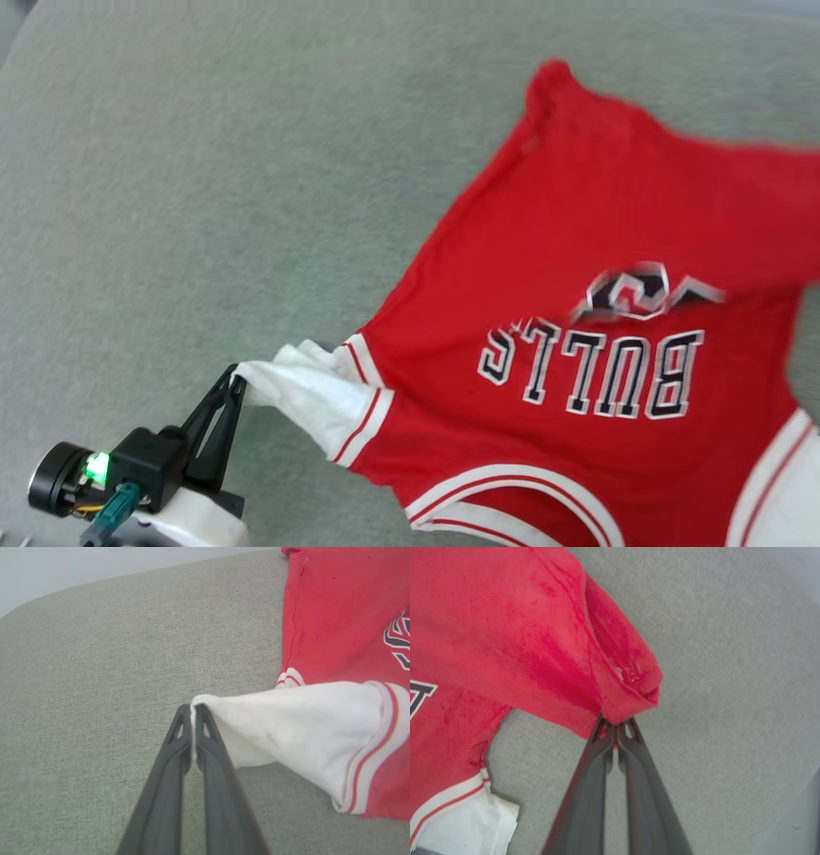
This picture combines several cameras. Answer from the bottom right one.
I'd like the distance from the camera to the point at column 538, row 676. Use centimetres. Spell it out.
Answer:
Seventeen centimetres
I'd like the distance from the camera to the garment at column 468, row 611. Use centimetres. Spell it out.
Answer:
Sixteen centimetres
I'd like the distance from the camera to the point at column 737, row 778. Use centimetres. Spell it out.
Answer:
Twenty-five centimetres
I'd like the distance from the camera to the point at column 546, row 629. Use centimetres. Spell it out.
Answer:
Seventeen centimetres
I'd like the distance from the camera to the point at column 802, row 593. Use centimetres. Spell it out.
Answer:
Twenty-four centimetres
